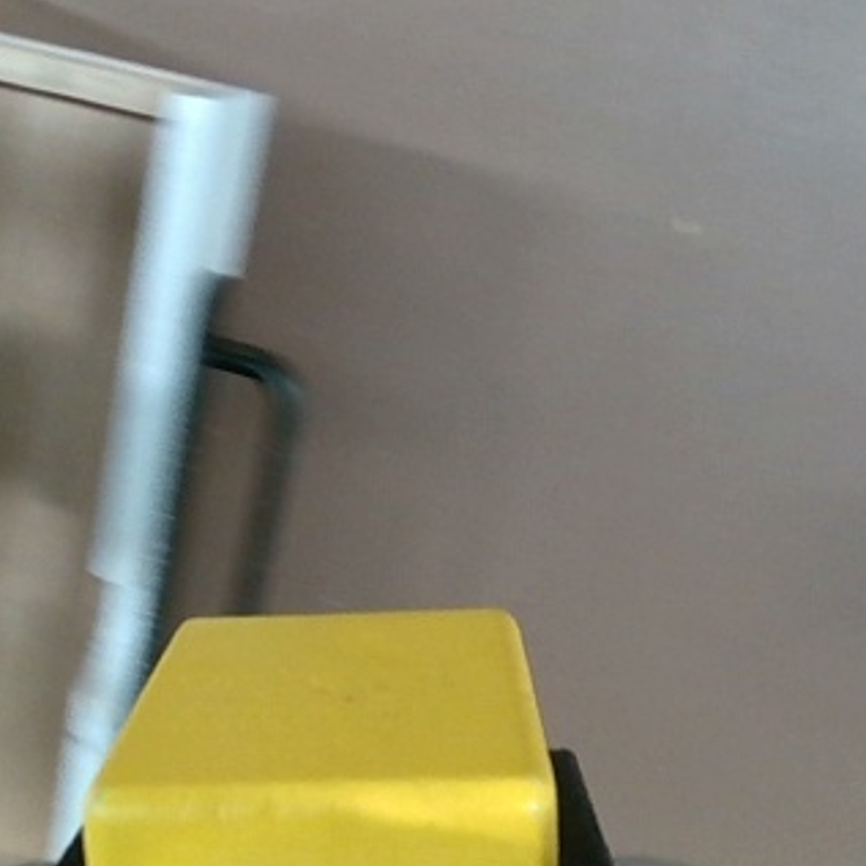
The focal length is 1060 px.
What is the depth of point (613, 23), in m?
0.42
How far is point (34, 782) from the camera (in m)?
0.39
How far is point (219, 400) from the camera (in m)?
0.48
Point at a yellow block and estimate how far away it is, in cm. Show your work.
Location: (323, 807)
Opposite edges: (86, 838), (555, 838)
Apparent span = 555 − 86 = 469 px
Real span ≈ 5.0 cm
Distance = focal length × real span / apparent span = 1060 × 5.0 / 469 = 11.3 cm
